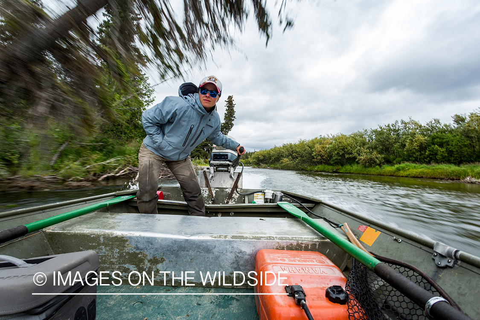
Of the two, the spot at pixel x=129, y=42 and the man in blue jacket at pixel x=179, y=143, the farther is the man in blue jacket at pixel x=179, y=143.
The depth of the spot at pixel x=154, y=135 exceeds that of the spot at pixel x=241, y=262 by 0.59 metres.
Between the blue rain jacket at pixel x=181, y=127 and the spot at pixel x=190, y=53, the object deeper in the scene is the blue rain jacket at pixel x=181, y=127.
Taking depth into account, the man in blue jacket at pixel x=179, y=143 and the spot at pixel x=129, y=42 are 0.89 metres apart.
